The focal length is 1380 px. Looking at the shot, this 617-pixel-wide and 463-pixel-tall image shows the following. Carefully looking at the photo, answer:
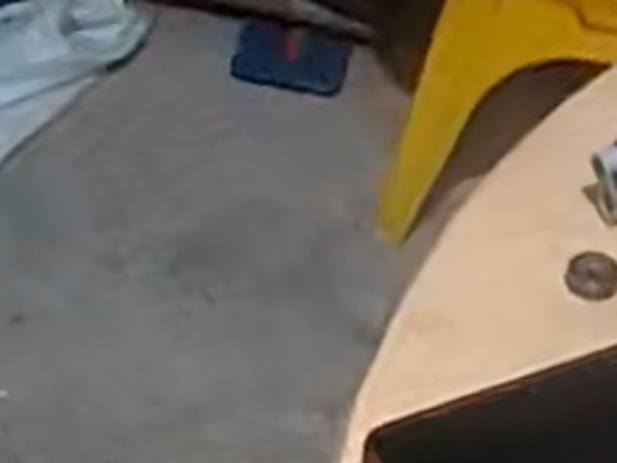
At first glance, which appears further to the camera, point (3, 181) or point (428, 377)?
point (3, 181)

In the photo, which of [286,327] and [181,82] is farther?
[181,82]

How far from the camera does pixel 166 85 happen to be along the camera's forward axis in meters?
1.917

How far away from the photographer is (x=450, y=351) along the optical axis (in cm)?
54.2

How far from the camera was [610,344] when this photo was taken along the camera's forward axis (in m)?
0.535

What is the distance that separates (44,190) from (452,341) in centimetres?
125.6

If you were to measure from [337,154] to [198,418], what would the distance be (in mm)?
510

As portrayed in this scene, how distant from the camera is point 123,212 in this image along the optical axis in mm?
1740

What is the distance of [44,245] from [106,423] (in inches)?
11.15

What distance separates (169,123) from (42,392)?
1.633 feet

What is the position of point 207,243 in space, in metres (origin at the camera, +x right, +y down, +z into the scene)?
(-0.126, 0.015, 1.723)

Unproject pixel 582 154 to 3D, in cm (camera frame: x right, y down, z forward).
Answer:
(12.3, -3.4, 62.8)

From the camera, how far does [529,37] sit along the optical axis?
1.580 m

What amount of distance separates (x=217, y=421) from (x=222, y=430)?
1.7 centimetres

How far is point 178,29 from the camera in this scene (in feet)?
6.503

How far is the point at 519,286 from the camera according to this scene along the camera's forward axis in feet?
1.878

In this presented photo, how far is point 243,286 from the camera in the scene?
166.4 cm

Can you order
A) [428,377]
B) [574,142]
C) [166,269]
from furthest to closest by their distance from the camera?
[166,269], [574,142], [428,377]

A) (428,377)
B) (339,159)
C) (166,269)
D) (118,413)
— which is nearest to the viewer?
(428,377)

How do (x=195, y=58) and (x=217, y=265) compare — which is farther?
(x=195, y=58)

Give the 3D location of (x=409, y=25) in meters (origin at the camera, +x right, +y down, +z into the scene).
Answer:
(0.141, -0.290, 1.974)

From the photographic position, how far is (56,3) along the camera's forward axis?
6.186ft

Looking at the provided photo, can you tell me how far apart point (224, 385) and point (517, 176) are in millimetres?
931
